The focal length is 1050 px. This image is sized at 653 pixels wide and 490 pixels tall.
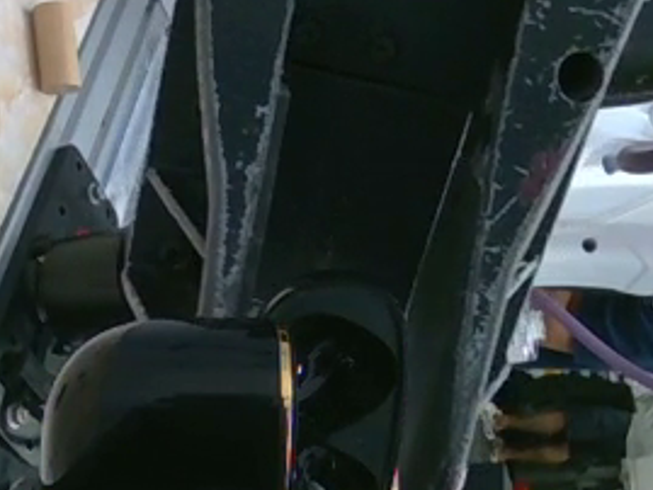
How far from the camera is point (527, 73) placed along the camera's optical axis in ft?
0.618

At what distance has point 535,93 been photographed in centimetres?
18.7

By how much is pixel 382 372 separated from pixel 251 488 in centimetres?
10.0

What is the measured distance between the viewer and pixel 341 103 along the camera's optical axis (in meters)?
0.214

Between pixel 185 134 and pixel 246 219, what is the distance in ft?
0.154

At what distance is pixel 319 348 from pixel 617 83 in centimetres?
11.9

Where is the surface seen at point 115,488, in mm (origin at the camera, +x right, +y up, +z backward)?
(-25, -29, -120)

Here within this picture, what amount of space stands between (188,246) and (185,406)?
3.59 inches

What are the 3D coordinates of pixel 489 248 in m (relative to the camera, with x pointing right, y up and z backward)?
(0.025, -0.001, -0.172)

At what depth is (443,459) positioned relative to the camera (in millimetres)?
156

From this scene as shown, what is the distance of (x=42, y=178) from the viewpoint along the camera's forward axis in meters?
0.615

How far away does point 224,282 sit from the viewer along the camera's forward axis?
0.164 metres

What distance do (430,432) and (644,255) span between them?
367mm

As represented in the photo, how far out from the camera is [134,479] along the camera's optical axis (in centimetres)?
12.0

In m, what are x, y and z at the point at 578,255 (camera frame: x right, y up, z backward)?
(0.113, -0.007, -0.506)

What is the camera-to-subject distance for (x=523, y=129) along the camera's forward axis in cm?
18.4

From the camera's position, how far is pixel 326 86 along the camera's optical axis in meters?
0.213
